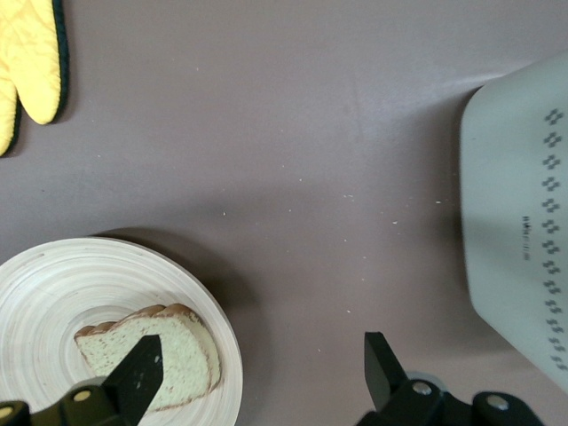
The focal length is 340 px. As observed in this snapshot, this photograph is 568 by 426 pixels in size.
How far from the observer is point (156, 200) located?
14.63 inches

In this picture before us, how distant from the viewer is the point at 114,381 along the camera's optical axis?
0.11m

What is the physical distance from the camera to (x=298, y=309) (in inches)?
14.98

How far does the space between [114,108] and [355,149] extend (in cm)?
25.6

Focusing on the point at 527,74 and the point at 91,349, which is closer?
the point at 527,74

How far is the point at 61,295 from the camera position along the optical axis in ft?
1.22

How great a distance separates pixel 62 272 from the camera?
358 mm

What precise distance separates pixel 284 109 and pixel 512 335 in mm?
285

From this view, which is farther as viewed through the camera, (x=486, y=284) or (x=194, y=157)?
(x=194, y=157)

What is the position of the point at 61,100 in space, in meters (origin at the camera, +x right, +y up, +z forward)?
(-0.235, 0.119, 0.356)

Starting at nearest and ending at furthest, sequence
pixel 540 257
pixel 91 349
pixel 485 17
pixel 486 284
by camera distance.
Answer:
pixel 540 257
pixel 486 284
pixel 485 17
pixel 91 349

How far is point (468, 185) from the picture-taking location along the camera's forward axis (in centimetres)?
31.4

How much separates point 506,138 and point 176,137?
11.73 inches

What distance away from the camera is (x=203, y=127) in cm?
35.7

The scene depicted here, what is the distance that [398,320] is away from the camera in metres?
0.38

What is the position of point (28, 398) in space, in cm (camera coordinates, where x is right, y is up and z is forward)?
(-29.8, -21.3, 39.5)

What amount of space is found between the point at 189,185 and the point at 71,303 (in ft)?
0.61

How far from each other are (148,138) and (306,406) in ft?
1.15

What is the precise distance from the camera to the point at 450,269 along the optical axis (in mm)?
364

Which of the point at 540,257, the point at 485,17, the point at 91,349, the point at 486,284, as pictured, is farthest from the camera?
the point at 91,349

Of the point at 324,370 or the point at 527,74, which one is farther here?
the point at 324,370

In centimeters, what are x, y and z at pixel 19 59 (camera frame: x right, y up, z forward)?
(-26.9, 15.7, 34.4)

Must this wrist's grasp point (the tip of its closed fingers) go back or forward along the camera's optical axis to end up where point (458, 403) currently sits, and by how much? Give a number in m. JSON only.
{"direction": "back", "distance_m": 0.060}

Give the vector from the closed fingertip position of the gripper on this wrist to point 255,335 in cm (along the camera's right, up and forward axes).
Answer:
(-2.4, -7.8, 22.6)

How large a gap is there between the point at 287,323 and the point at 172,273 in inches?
5.42

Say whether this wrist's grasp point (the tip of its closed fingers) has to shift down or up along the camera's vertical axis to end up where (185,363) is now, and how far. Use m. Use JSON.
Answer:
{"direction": "down", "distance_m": 0.098}

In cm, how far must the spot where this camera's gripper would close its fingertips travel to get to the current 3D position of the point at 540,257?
18.7
